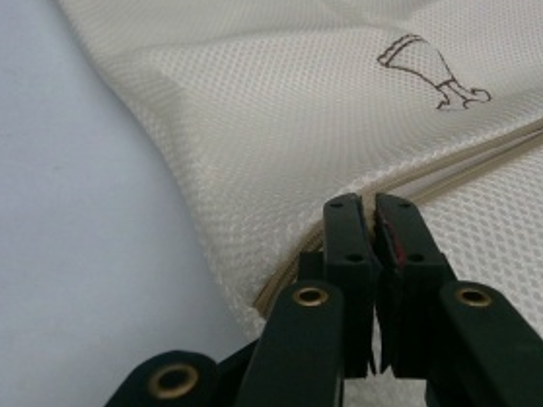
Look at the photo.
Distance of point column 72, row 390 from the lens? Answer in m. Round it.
about 0.15 m
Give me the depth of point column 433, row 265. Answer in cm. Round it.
about 7 cm
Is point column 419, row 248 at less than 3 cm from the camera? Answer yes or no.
no
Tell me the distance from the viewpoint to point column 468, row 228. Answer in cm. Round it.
about 16 cm
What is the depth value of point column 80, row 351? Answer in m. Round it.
about 0.16 m
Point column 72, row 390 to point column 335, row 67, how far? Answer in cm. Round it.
about 20 cm
